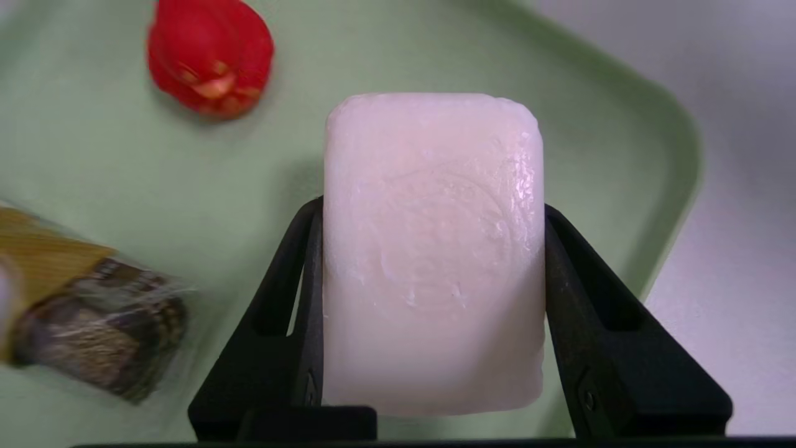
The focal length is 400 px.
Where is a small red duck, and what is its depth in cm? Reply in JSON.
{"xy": [211, 57], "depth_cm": 12.7}
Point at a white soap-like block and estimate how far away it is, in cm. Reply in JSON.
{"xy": [431, 249], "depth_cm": 11.0}
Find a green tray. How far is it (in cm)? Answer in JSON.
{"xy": [591, 124], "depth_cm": 17.0}
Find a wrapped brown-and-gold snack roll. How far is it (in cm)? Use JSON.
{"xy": [100, 336], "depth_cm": 12.0}
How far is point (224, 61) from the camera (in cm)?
13.0
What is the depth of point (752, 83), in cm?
17.8
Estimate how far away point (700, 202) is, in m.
0.170
